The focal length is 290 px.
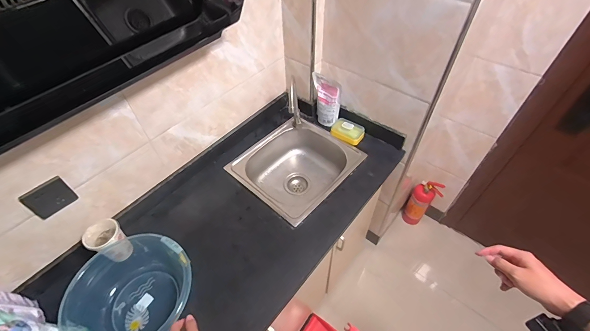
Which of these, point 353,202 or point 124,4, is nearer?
point 353,202

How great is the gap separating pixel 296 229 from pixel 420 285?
110.6 cm

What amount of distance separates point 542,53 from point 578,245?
111.6 cm

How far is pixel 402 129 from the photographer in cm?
107.6

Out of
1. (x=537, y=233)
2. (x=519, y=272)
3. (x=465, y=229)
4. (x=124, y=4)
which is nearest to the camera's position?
(x=519, y=272)

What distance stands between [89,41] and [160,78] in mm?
419

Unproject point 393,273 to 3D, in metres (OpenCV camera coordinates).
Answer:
(0.554, 0.610, 1.625)

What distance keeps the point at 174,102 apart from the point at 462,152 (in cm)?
130.2

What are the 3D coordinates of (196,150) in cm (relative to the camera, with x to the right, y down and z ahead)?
(-34.9, -5.3, 102.3)

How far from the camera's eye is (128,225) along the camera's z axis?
0.888 metres

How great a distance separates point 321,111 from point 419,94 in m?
0.394

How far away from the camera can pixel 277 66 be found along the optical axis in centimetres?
116.2

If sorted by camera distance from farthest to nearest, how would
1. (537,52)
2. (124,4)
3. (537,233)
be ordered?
(537,233)
(124,4)
(537,52)

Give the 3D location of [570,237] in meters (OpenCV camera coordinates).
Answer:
(1.412, 0.372, 1.481)

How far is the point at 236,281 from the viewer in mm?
818

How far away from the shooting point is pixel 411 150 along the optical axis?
1109 millimetres

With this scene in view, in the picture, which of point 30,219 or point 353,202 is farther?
point 353,202

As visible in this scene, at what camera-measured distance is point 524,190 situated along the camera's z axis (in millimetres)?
1459

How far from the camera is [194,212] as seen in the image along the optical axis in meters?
0.922

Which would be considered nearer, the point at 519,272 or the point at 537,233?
the point at 519,272

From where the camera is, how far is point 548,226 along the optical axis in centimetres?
151.2

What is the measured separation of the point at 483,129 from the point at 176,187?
1.290 m

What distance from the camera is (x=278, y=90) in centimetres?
123.7
